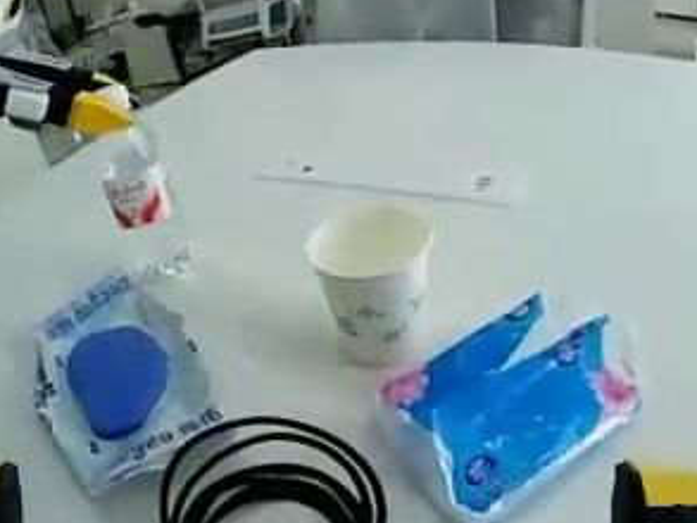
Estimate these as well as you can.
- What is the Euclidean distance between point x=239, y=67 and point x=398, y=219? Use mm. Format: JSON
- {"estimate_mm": 931}
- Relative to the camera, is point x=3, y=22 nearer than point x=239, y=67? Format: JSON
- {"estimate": true}
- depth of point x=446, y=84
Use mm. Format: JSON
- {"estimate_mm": 775}
